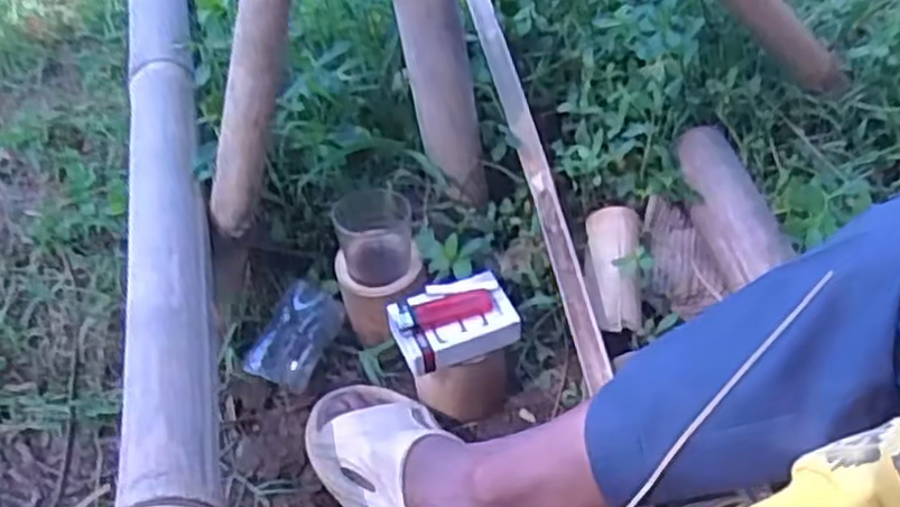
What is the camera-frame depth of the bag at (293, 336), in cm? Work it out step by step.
Opposite edges: (323, 287), (267, 381)
Real span across the line of sight ≈ 10.2 cm
Span in pixels = √((323 − 267)² + (381 − 287)²) = 109 px
Focal length ≈ 830 px
Distance = focal length × real span ÷ span in pixels = 830 × 10.2 ÷ 109 = 77.7 cm
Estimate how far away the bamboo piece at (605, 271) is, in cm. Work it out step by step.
Opposite edges: (612, 206), (613, 333)
Real span across the line of sight ≈ 12.3 cm
Span in pixels = √((613 − 612)² + (333 − 206)²) = 127 px
Distance = focal length × real span ÷ span in pixels = 830 × 12.3 ÷ 127 = 80.4 cm
